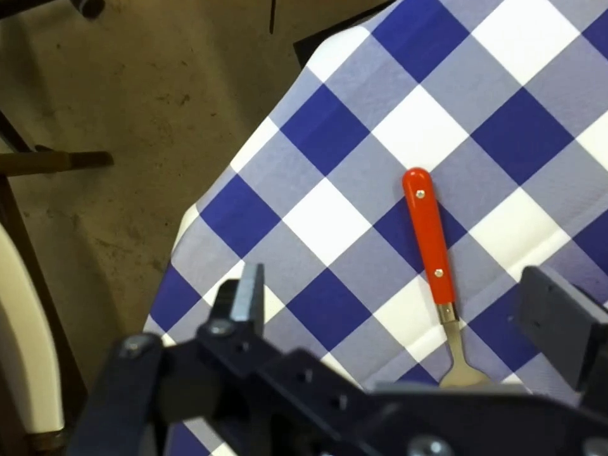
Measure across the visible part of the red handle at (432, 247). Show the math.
True size: about 8.6 cm
Edges: (413, 169), (447, 304)
Apparent size = sqrt((447 - 413)^2 + (304 - 169)^2) = 139 px
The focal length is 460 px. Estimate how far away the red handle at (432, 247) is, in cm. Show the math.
Depth = focal length * true size / apparent size = 460 * 8.6 / 139 = 28.5 cm
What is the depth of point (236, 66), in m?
1.03
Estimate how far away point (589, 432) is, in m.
0.08
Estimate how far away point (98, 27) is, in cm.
107.0
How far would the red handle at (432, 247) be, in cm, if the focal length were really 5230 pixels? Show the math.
Depth = focal length * true size / apparent size = 5230 * 8.6 / 139 = 323.6 cm
